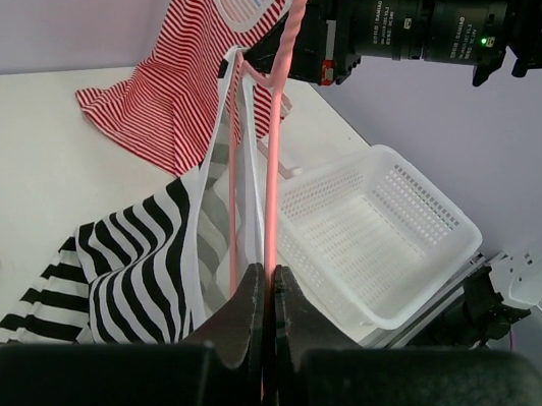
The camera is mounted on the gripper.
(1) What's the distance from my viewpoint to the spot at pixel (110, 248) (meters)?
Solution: 0.537
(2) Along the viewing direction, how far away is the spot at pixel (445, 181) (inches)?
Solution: 36.9
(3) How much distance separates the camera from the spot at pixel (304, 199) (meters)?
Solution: 0.670
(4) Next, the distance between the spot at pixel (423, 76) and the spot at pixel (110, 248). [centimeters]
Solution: 76.7
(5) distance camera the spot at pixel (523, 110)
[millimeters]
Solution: 779
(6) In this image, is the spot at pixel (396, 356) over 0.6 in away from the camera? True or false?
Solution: true
